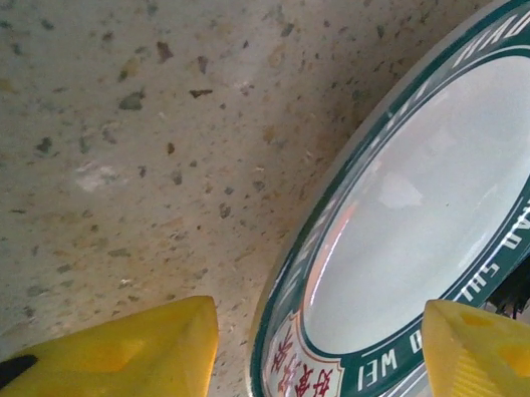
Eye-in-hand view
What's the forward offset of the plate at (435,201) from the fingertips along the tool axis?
2.4 inches

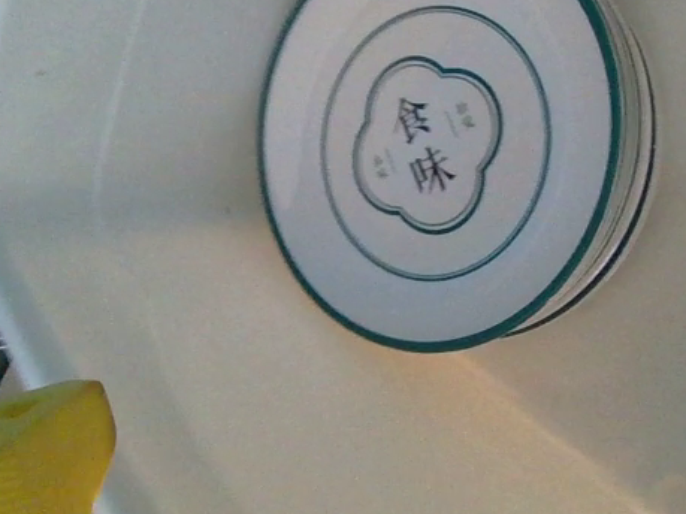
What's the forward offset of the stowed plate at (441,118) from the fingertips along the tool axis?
6.7 inches

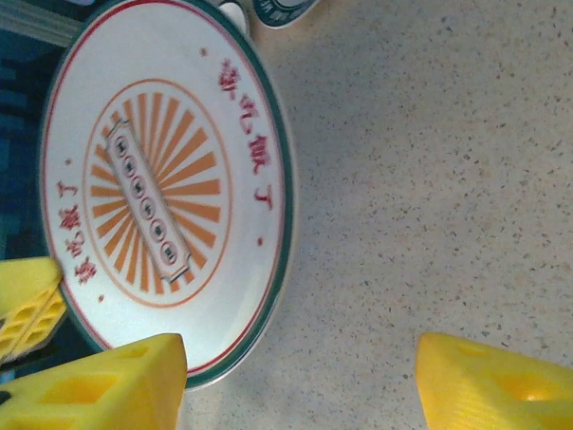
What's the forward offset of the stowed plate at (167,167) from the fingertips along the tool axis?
3.9 inches

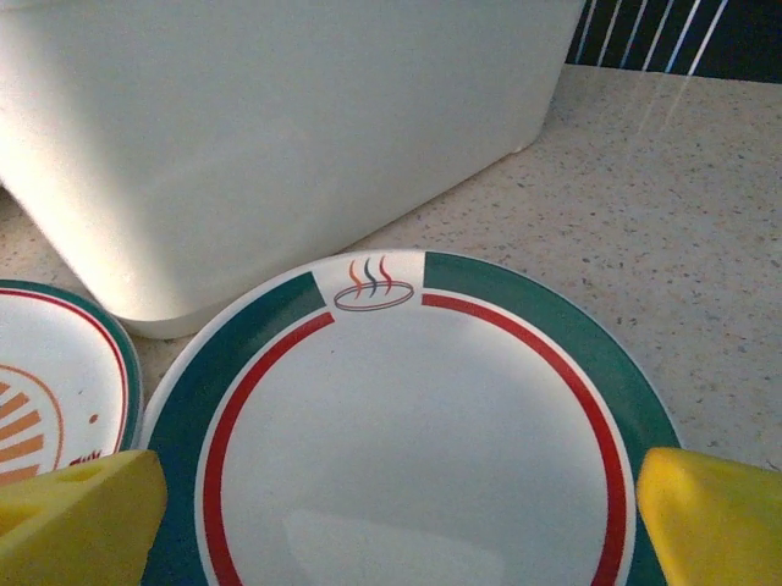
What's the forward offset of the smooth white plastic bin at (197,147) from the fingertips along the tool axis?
3.3 inches

